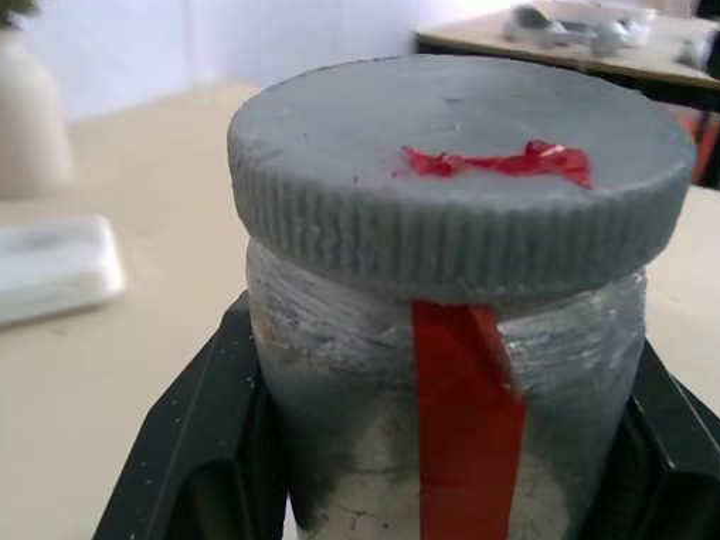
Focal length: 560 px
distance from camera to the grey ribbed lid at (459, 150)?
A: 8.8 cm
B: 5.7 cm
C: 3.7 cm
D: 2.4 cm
B
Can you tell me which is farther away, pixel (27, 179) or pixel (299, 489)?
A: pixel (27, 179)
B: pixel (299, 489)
A
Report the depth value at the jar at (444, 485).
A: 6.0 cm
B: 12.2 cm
A
